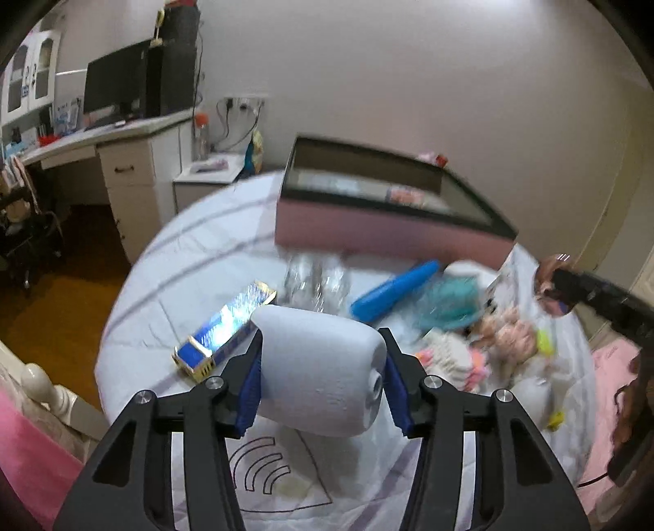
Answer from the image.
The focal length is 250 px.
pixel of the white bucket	white bucket not found
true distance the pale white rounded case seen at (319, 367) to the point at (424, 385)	37 mm
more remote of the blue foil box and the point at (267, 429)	the blue foil box
